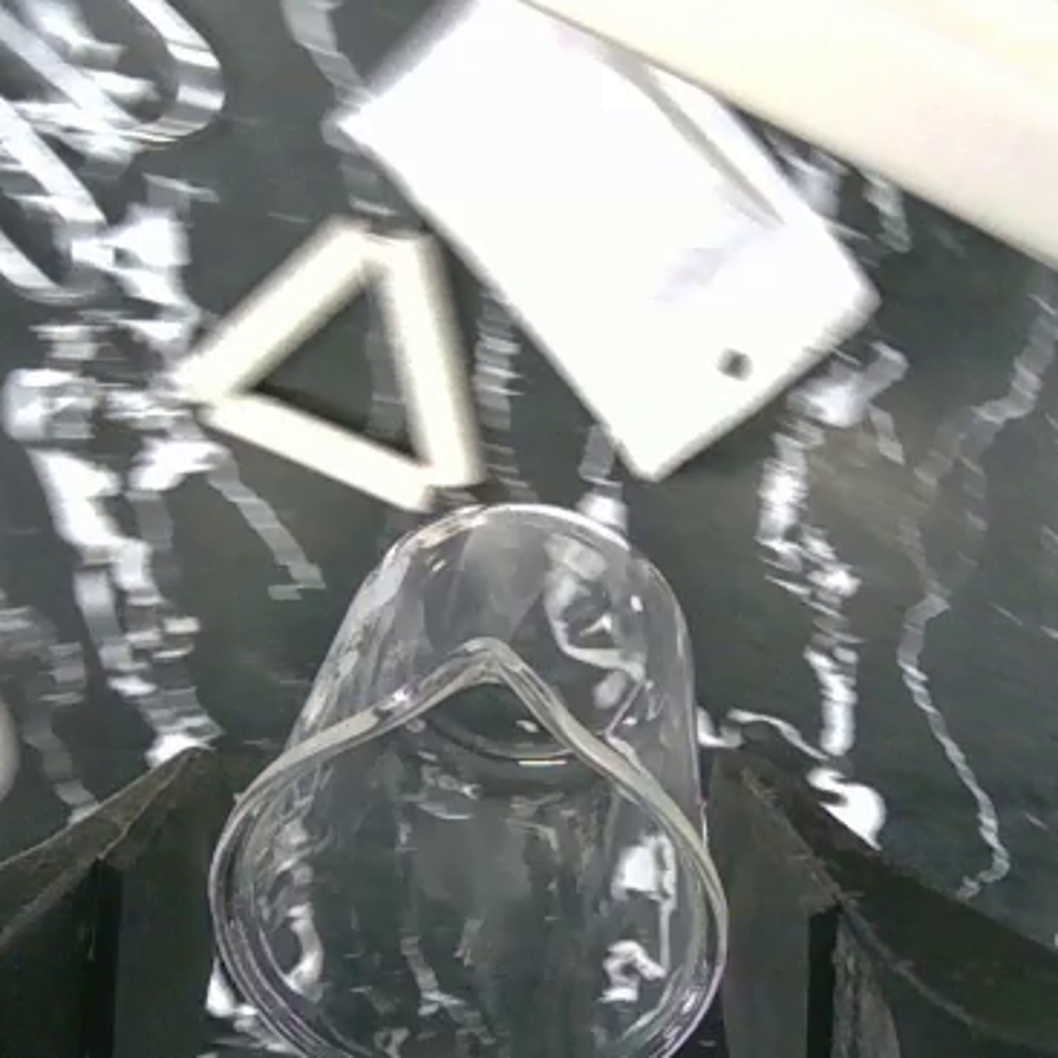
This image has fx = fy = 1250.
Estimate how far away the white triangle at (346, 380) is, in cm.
29.2
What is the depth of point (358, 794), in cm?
13.5
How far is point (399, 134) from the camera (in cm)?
25.6
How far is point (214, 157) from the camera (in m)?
0.28
